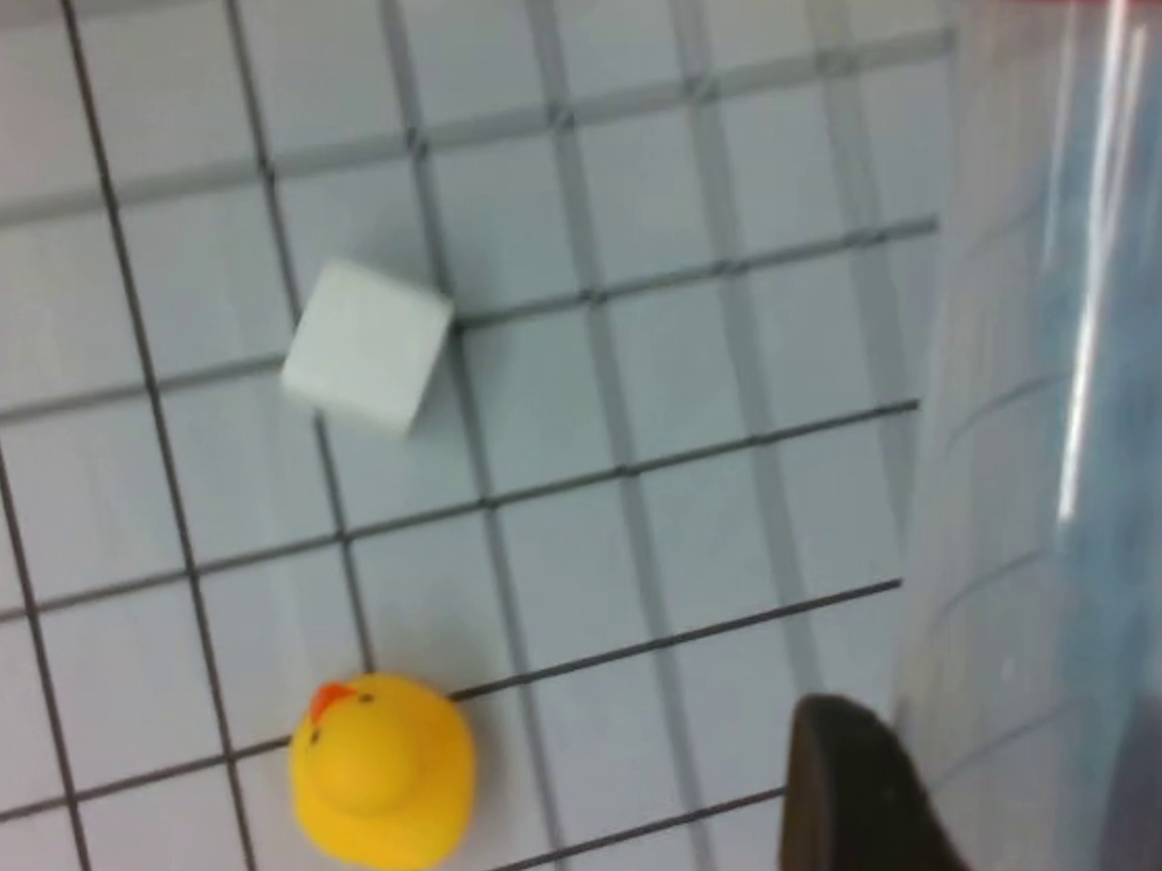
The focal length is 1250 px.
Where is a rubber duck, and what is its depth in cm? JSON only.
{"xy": [379, 747], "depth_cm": 32.7}
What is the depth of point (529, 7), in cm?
37.6
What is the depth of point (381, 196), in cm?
36.5
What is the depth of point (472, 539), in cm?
36.7
